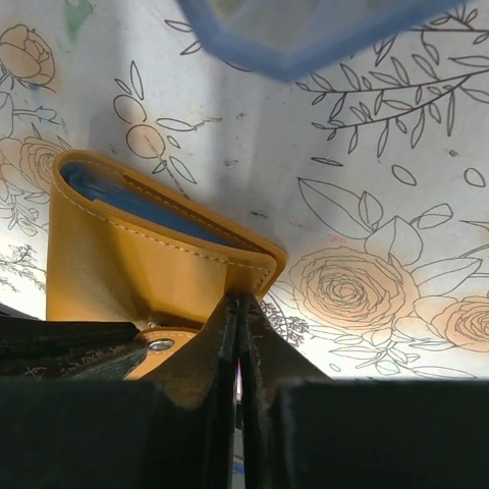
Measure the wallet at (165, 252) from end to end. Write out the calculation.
True size ~ 7.8 cm
Edges: (49, 232), (278, 273)
Size in pixels = sqrt((278 - 49)**2 + (273 - 232)**2) = 233 px
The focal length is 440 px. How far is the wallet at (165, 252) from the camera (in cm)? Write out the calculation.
Depth = focal length * true size / size in pixels = 440 * 7.8 / 233 = 14.7 cm
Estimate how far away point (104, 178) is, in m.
0.135
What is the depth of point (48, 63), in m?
0.119
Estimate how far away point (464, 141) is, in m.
0.096
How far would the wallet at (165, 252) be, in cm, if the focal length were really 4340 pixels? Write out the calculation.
Depth = focal length * true size / size in pixels = 4340 * 7.8 / 233 = 145.3 cm
